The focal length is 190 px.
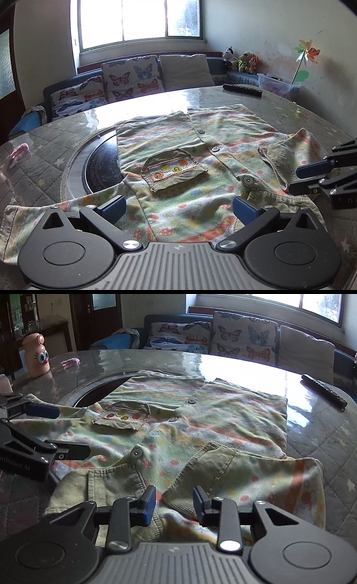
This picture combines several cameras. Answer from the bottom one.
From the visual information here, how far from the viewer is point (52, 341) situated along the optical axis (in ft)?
7.25

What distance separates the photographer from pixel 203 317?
1.57 meters

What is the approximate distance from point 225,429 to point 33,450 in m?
0.23

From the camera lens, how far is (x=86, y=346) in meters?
2.39

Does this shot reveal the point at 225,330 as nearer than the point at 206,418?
No

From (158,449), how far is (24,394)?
1.522ft

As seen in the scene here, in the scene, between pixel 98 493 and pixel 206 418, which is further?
pixel 206 418

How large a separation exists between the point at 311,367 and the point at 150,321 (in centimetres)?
165.0

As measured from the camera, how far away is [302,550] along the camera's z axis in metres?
0.04

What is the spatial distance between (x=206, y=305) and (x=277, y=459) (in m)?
2.53

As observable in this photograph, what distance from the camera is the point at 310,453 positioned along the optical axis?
0.24 metres

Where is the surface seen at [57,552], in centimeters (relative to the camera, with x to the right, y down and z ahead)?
(-3.8, 3.6, 4.4)

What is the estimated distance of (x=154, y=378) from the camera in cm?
41.3

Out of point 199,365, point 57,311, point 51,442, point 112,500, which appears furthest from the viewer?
point 57,311

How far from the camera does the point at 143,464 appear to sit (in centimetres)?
20.2

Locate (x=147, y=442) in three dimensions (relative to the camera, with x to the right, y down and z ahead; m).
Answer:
(-0.038, 0.005, 0.229)

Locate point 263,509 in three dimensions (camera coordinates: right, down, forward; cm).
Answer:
(4.0, 3.2, 7.8)

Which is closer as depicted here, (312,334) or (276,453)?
(276,453)

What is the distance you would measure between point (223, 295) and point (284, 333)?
1095mm

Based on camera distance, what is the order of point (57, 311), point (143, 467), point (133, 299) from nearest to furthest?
point (143, 467) < point (133, 299) < point (57, 311)

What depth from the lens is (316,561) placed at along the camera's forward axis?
1.51 inches

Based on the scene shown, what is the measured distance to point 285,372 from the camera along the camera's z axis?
50.7 cm

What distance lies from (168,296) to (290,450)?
2068mm
